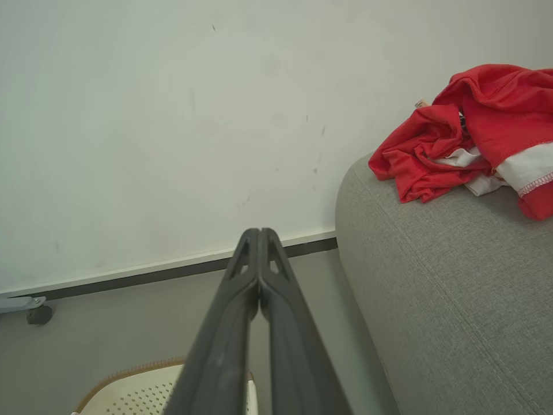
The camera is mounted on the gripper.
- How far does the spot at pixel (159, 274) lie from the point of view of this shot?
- roughly 82.8 cm
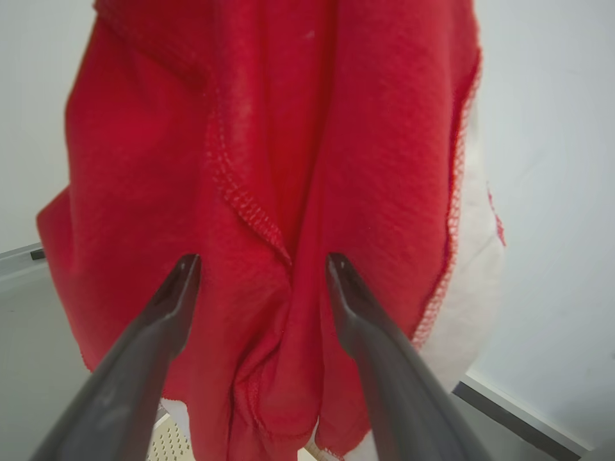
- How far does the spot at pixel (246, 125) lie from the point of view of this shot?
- roughly 9.8 cm
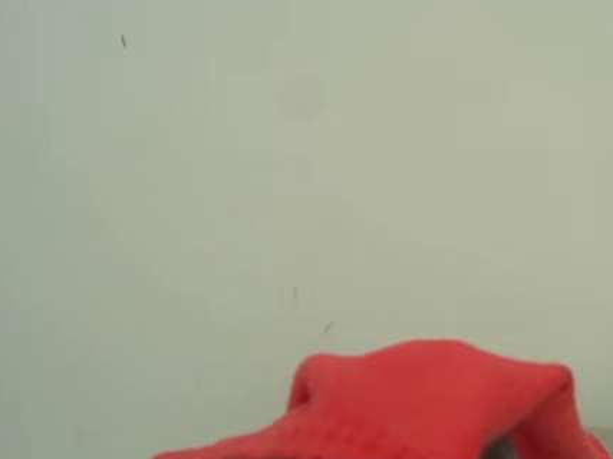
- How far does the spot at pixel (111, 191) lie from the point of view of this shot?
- roughly 67.8 cm
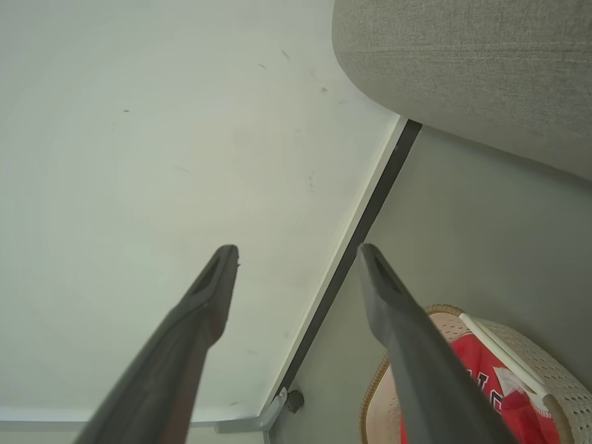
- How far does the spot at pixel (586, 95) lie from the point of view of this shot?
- roughly 15.1 cm
